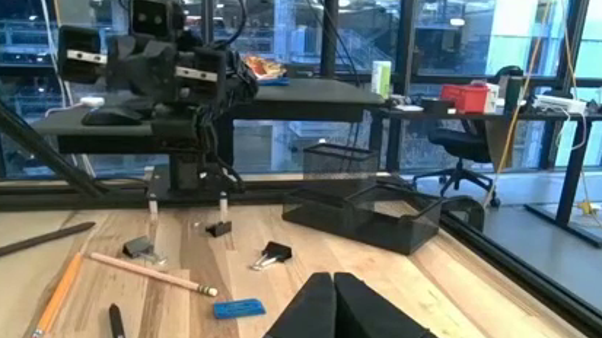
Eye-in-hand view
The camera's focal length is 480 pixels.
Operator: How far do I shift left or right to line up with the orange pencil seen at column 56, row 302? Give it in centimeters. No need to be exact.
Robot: Something like 24 cm left.
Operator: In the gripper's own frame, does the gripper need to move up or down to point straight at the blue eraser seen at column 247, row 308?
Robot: It's down in the gripper's frame.
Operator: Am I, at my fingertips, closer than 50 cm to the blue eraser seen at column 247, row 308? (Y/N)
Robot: Y.
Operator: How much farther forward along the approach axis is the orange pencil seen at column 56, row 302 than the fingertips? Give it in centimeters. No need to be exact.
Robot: Something like 30 cm.
